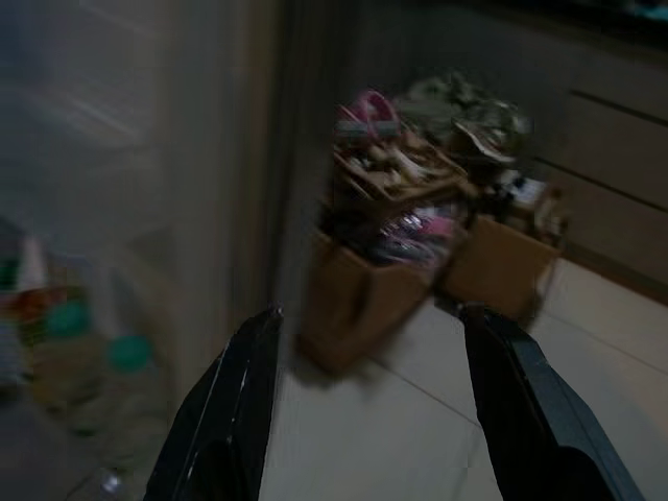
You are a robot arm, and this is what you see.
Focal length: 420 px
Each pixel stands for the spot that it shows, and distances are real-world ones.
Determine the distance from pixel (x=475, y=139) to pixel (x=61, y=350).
96.1 cm
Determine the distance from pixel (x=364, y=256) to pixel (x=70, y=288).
52.8 cm
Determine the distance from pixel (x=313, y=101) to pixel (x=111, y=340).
24.0 cm
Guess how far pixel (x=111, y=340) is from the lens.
31.7 cm
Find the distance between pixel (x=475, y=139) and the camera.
103.0 cm
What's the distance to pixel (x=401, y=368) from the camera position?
95.8 cm
